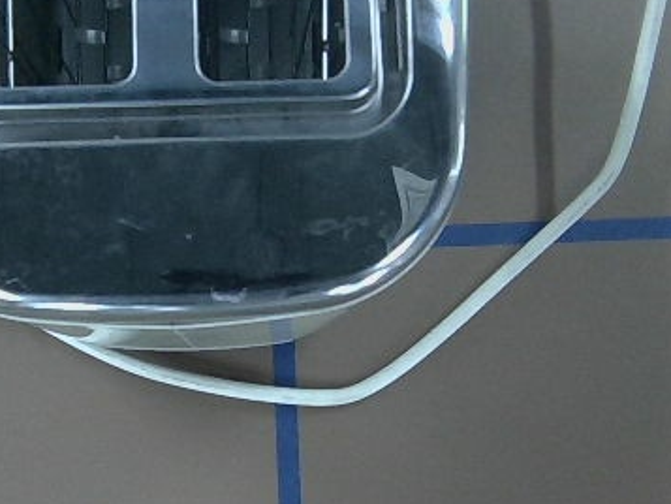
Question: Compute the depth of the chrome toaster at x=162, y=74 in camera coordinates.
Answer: 0.216 metres.

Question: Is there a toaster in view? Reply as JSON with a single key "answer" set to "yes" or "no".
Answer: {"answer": "yes"}

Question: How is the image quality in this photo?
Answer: Slightly soft and grainy

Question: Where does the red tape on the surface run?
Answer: The tape on the surface is blue, not red, and runs in strips below and to the right of the toaster.

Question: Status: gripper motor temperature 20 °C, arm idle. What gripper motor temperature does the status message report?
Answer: The gripper motor temperature is reported as 20 °C.

